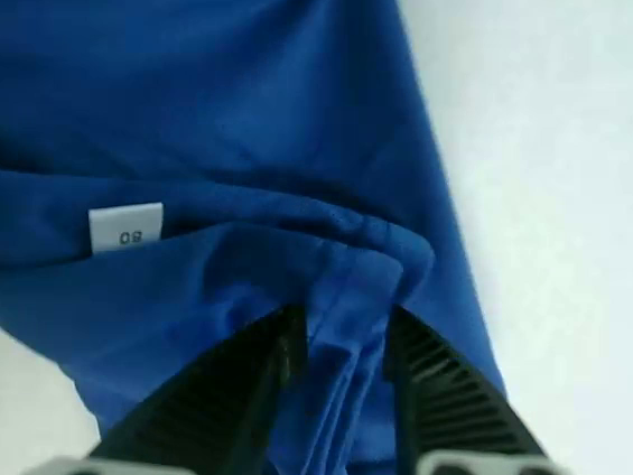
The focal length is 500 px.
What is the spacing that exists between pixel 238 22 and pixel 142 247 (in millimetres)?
62

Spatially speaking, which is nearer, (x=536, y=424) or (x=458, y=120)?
(x=458, y=120)

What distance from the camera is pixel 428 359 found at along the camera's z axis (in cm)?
10.6

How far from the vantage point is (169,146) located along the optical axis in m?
0.14

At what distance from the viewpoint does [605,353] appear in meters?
0.17

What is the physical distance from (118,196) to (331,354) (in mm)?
73

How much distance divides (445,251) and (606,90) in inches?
2.72

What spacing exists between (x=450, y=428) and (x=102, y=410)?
115 mm

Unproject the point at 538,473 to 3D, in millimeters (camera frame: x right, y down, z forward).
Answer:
(33, 35, 74)

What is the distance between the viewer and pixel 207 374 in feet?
0.34

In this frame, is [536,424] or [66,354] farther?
[536,424]

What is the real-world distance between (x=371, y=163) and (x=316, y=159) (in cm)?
1.6

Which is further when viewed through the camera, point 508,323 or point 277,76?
point 508,323

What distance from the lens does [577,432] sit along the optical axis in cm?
18.1

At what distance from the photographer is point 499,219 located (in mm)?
158

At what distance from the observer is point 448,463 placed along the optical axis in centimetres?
7.5

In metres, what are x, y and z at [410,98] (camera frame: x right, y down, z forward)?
(0.026, -0.038, 0.137)

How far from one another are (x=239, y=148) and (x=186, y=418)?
74 millimetres

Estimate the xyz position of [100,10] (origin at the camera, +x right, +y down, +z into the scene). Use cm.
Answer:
(-5.1, -5.3, 12.2)

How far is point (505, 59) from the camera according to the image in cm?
14.6

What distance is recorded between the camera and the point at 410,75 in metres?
0.14
